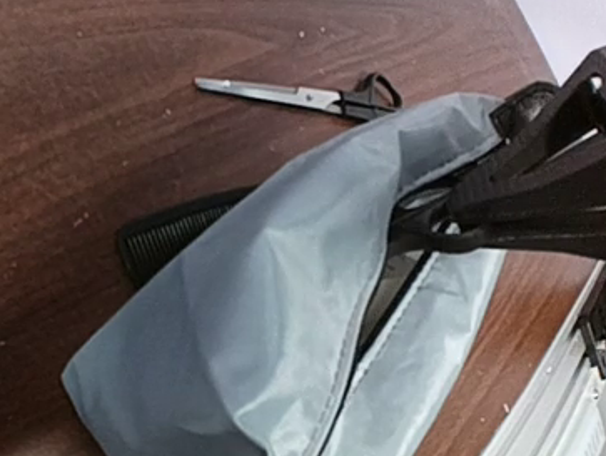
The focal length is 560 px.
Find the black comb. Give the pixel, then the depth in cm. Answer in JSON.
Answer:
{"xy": [174, 228], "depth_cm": 21.8}

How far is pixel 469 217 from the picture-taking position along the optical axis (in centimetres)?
17.7

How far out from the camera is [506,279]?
0.396 meters

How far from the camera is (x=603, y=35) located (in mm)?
623

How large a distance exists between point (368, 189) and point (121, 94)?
12.0cm

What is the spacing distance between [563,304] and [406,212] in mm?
343

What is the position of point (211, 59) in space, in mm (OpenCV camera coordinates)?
(-43, -83, 264)

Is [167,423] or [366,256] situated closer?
[167,423]

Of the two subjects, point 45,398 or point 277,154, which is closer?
point 45,398

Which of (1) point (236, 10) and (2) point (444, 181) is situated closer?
(2) point (444, 181)

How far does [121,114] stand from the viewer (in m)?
0.221

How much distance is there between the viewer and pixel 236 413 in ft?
0.351

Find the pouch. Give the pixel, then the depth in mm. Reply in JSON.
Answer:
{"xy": [241, 313], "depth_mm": 124}

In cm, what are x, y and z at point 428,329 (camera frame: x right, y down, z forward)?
(4.1, 3.2, 17.7)

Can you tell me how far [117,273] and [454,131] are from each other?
135 millimetres

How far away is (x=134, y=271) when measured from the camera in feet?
0.665

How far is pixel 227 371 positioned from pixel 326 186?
2.60 inches

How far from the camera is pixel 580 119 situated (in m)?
0.175

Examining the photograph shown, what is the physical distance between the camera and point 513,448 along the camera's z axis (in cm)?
34.6
